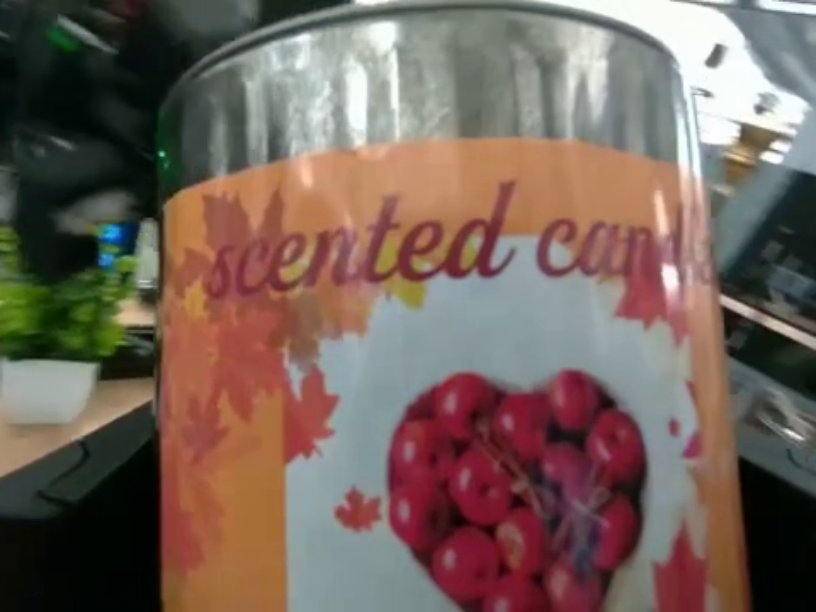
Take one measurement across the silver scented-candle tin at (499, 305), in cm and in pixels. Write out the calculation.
Physical size ≈ 7.5 cm
Opposite edges: (160, 305), (718, 305)
Size in the image = 718 - 160 = 558 px
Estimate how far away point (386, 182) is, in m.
0.062
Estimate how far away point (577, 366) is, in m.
0.061
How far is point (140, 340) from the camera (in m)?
0.567
